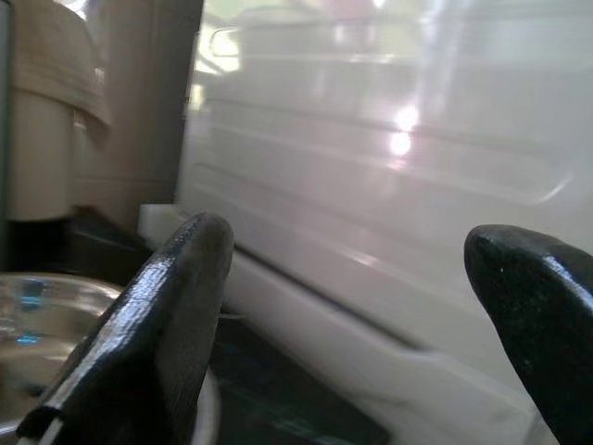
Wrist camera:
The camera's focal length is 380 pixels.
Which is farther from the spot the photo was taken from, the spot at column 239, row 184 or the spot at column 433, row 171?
It's the spot at column 239, row 184.

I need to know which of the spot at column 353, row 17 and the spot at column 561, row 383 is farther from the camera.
My answer is the spot at column 353, row 17.

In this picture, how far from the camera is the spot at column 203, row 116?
48 centimetres from the camera.

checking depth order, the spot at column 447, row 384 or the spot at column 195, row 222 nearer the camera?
the spot at column 195, row 222

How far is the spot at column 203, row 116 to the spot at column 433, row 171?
Roughly 31 centimetres in a straight line.

